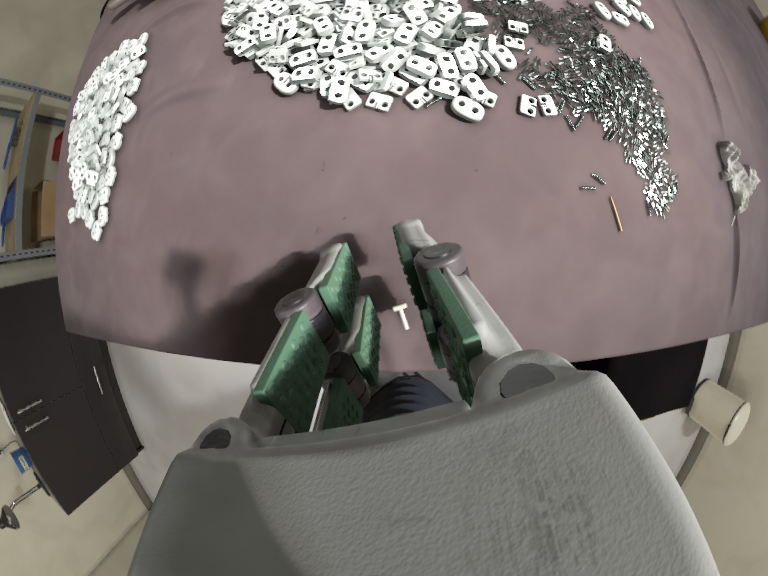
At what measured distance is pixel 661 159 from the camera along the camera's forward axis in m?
0.145

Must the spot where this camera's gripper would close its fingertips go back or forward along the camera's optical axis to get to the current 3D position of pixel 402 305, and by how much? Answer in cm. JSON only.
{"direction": "forward", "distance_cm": 5.2}

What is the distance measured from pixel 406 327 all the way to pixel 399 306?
0.048ft

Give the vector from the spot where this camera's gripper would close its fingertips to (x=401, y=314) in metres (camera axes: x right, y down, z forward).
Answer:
(0.010, 0.013, 0.054)

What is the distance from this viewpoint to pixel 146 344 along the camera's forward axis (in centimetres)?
21.5

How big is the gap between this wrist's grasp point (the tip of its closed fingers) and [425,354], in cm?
7.5

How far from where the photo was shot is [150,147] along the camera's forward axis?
184 mm

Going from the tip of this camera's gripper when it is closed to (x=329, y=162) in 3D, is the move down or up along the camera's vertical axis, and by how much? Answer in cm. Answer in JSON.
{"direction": "up", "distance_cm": 8.5}

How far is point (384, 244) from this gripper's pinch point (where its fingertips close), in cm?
5.9

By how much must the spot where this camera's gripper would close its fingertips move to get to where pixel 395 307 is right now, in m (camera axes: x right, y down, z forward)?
(0.006, 0.009, 0.053)

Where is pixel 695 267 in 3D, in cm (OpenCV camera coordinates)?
(28.2, -1.9, 15.4)

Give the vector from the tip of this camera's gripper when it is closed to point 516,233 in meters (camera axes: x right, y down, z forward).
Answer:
(0.083, -0.038, 0.041)

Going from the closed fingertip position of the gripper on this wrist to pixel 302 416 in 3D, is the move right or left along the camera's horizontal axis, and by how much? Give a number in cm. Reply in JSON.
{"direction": "left", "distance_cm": 2.2}

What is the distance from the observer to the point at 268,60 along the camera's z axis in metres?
0.157

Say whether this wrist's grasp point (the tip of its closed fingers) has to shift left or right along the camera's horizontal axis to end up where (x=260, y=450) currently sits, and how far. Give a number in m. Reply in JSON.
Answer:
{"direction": "left", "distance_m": 0.021}

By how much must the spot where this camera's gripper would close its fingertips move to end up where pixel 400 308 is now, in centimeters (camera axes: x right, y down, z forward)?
(0.9, 0.9, 5.2)

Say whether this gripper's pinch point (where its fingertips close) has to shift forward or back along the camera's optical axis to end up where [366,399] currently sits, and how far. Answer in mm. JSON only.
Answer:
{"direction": "back", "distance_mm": 19}

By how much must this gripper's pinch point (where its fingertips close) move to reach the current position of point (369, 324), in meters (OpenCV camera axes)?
(-0.008, 0.013, 0.002)
